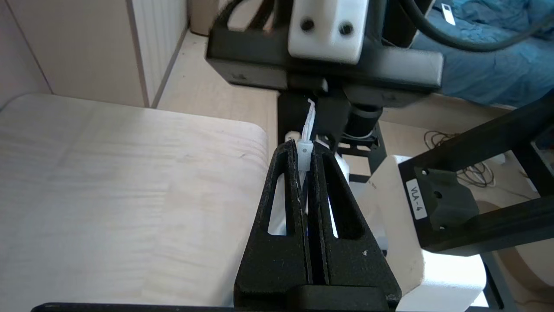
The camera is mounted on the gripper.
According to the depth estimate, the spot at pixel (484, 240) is 8.4 in from the camera.
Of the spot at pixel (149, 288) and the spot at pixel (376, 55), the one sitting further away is the spot at pixel (149, 288).
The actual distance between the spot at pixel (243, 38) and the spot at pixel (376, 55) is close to 2.4 in.
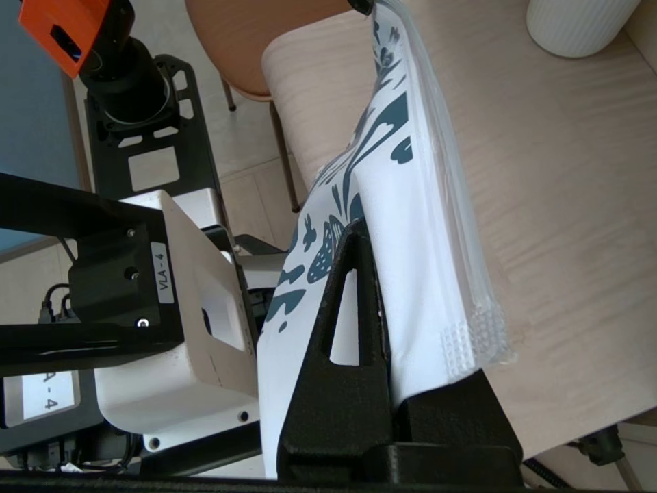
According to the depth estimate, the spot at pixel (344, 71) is 18.4 in from the camera.
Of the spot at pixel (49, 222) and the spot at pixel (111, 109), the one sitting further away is the spot at pixel (111, 109).
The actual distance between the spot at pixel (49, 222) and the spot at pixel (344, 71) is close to 12.8 in.
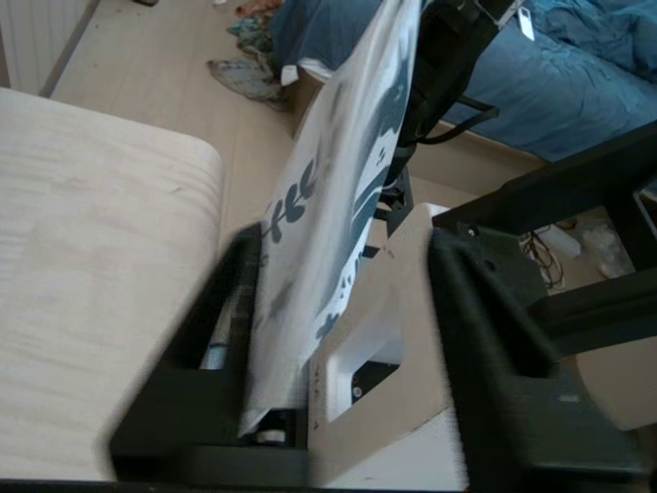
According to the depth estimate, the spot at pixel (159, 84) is 58.4 in from the camera.
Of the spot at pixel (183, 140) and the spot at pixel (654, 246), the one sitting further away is the spot at pixel (183, 140).
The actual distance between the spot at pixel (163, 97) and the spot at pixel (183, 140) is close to 47.1 in.
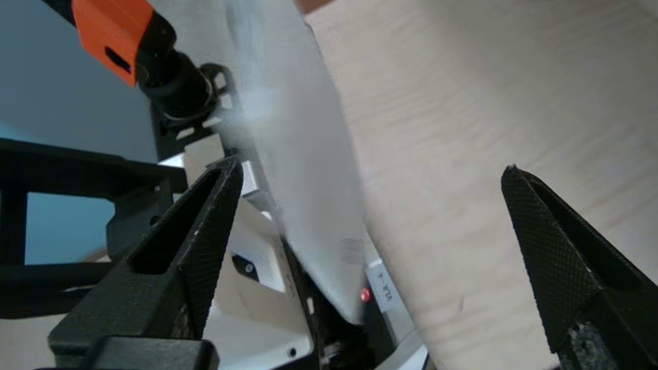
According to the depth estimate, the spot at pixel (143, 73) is 20.2 in from the camera.
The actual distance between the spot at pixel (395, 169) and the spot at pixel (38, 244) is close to 56.3 in.
